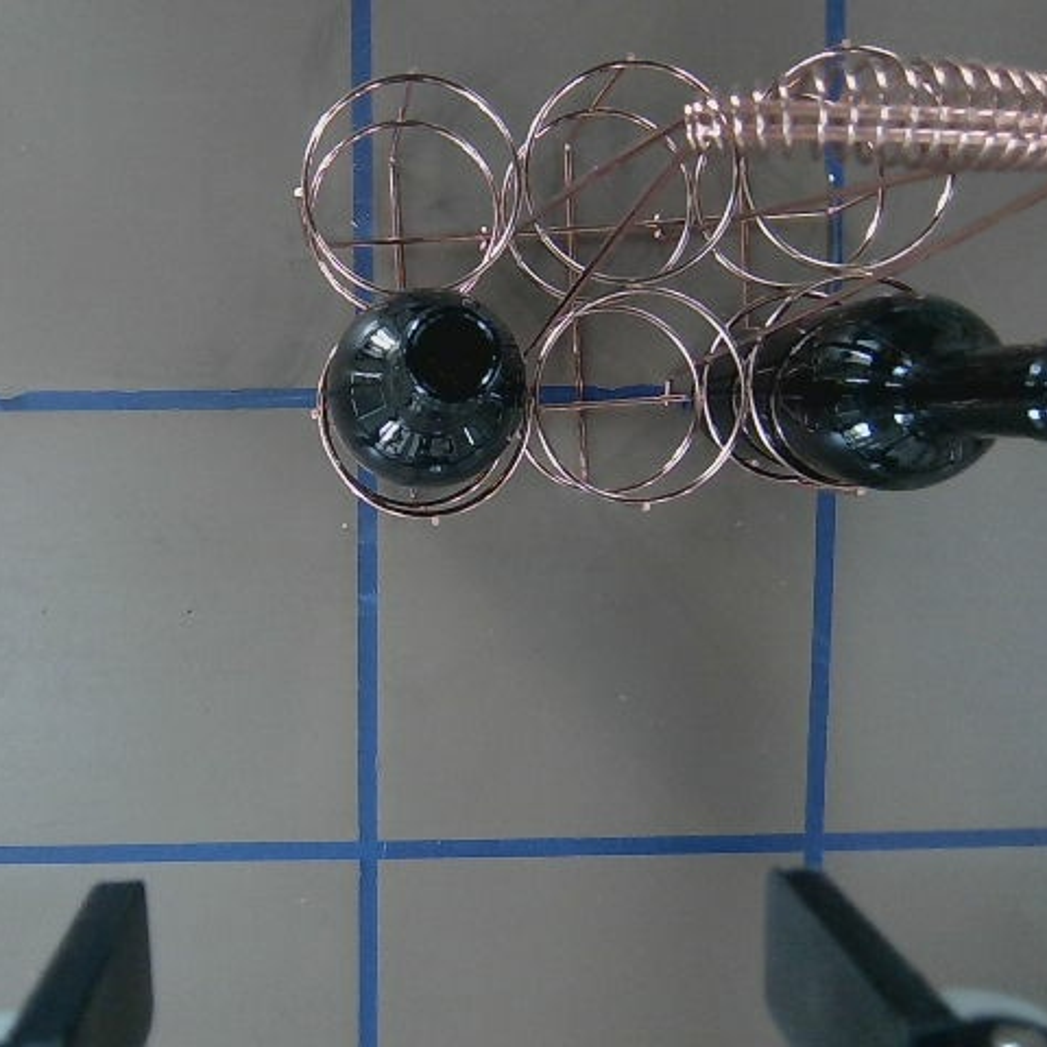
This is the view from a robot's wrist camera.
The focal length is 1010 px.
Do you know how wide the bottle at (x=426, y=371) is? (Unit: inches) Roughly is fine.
It measures about 3 inches.
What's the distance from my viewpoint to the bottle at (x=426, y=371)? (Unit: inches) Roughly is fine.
10 inches or so.
